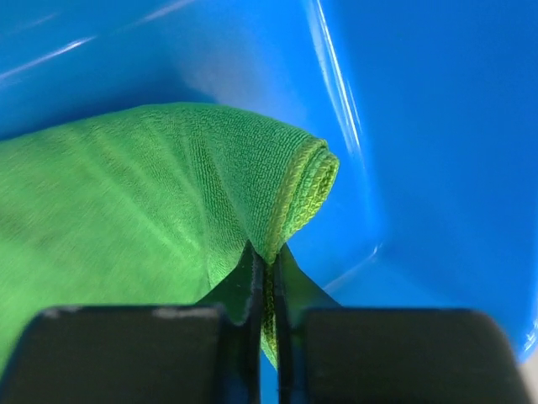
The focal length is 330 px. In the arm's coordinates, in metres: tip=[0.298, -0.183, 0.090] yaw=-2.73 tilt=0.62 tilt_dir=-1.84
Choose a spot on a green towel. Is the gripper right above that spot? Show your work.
Green towel: at (133, 206)
Spot straight below the gripper: (219, 192)
Gap right in the image ≈ -0.053 m
Gap up in the image ≈ 0.006 m, after correcting for the viewing angle (in raw pixels, the point is below the landing spot)
Image right, in the arm's axes = (cos(yaw), sin(yaw)) = (cos(-2.73), sin(-2.73)) = (-0.916, -0.400)
Image up, in the arm's axes = (-sin(yaw), cos(yaw)) = (0.400, -0.916)
Move = gap right * image right + gap up * image up = -0.053 * (-0.916, -0.400) + 0.006 * (0.400, -0.916) = (0.051, 0.016) m
New position = tip + move = (0.298, -0.183) + (0.051, 0.016) = (0.349, -0.167) m
Distance to move = sqrt(0.051^2 + 0.016^2) = 0.053 m
Lined up (within 0.02 m)? 0.053 >= 0.02, so no
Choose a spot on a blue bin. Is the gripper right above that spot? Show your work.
Blue bin: at (419, 90)
Spot straight below the gripper: (219, 192)
Gap right in the image ≈ 0.107 m
Gap up in the image ≈ 0.063 m
Image right, in the arm's axes = (cos(yaw), sin(yaw)) = (cos(-2.73), sin(-2.73)) = (-0.916, -0.400)
Image up, in the arm's axes = (-sin(yaw), cos(yaw)) = (0.400, -0.916)
Move = gap right * image right + gap up * image up = 0.107 * (-0.916, -0.400) + 0.063 * (0.400, -0.916) = (-0.073, -0.101) m
New position = tip + move = (0.298, -0.183) + (-0.073, -0.101) = (0.225, -0.284) m
Distance to move = sqrt((-0.073)^2 + (-0.101)^2) = 0.125 m
Lined up (within 0.02 m)? 0.125 >= 0.02, so no
